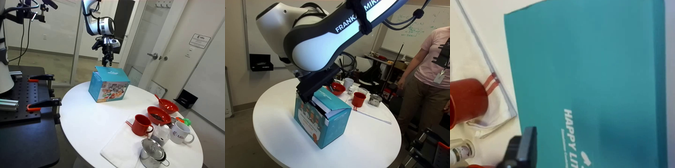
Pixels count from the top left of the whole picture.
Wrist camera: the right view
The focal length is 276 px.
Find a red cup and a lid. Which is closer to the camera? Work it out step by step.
Red cup: at (468, 98), depth: about 50.4 cm
Lid: at (589, 53), depth: about 16.9 cm
Depths: 16.9 < 50.4
Closer to the camera: lid
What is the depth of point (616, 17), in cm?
14.7
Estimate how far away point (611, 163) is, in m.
0.178
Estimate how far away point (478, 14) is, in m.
0.503
